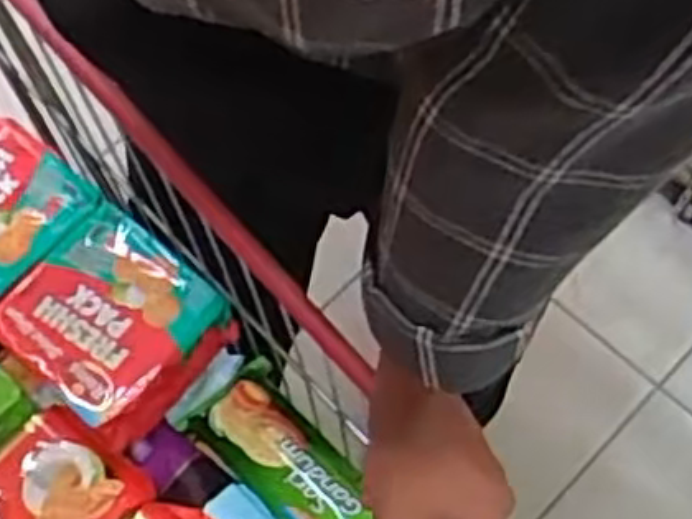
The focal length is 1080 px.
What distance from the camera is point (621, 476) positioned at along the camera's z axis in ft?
4.772

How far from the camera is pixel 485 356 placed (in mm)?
461

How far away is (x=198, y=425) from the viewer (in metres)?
0.818

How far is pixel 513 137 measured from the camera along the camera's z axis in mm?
331

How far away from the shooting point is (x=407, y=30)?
0.969ft

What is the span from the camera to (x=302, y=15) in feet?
0.998

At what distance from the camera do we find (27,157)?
862mm

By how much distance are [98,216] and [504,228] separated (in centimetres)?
50.7

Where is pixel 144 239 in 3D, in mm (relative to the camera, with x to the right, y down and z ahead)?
(-148, -13, 809)

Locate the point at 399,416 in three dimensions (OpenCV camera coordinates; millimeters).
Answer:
(28, 82, 561)

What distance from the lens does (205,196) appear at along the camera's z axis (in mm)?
642

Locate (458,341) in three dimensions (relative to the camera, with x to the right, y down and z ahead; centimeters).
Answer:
(4.7, 3.4, 44.2)

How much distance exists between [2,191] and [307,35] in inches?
23.35

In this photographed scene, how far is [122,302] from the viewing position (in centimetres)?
78.5

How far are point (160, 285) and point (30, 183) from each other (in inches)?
5.99
